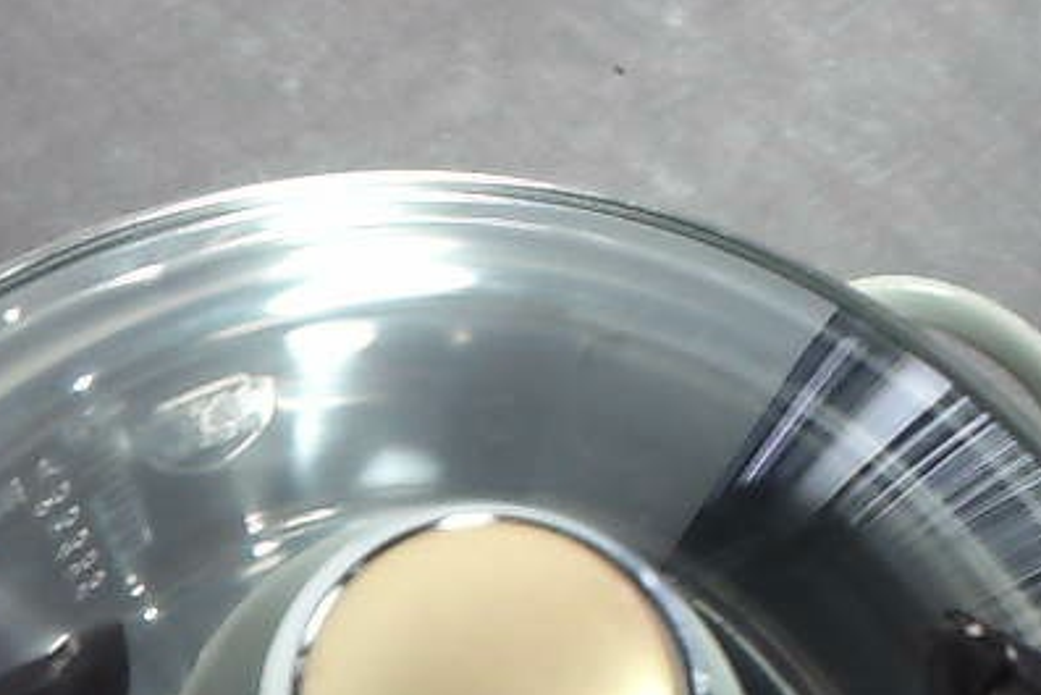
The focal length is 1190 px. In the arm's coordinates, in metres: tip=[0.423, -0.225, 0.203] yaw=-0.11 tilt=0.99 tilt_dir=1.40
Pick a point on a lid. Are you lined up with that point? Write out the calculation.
Lid: pixel (150, 428)
Going straight down, the gripper lands at: (532, 656)
Error right in the image: about -0.064 m
Error up in the image: about 0.070 m
Image right, in the arm's axes = (cos(yaw), sin(yaw)) = (cos(-0.11), sin(-0.11)) = (0.994, -0.110)
Image up, in the arm's axes = (-sin(yaw), cos(yaw)) = (0.110, 0.994)
Move = error right * image right + error up * image up = -0.064 * (0.994, -0.110) + 0.070 * (0.110, 0.994) = (-0.056, 0.077) m
Goal = tip + move = (0.423, -0.225) + (-0.056, 0.077) = (0.367, -0.148) m
Length of the move = sqrt((-0.056)^2 + 0.077^2) = 0.095 m
Lined up (within 0.02 m)? 0.095 >= 0.02, so no
